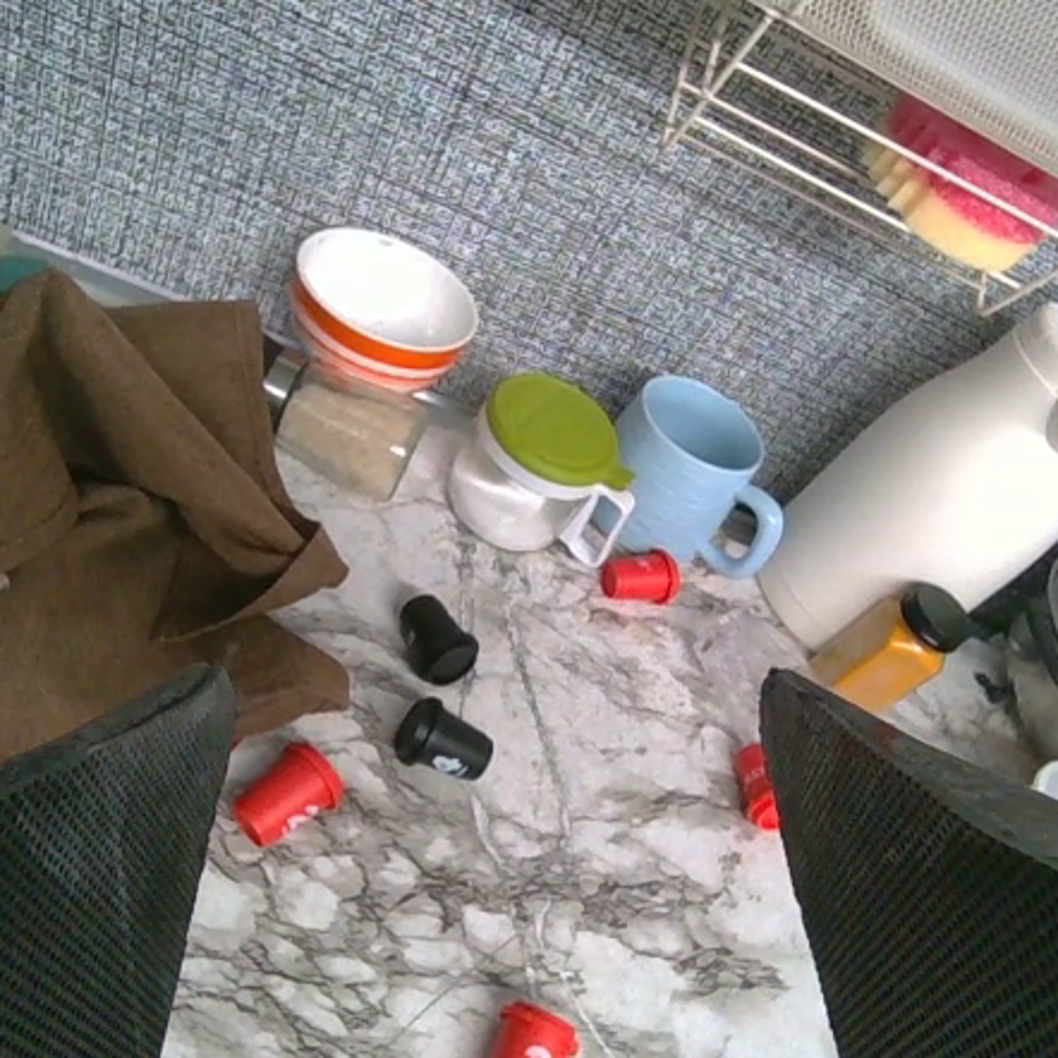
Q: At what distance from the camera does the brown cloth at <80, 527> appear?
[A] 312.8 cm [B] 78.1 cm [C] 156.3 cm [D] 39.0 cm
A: [D]
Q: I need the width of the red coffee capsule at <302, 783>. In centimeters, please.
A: 2.6 cm
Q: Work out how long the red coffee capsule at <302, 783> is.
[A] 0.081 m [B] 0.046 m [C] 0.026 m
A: [B]
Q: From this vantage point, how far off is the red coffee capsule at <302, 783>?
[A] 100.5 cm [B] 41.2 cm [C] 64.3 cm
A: [B]
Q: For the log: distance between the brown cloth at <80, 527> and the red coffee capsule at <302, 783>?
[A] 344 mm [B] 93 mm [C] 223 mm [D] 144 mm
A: [D]
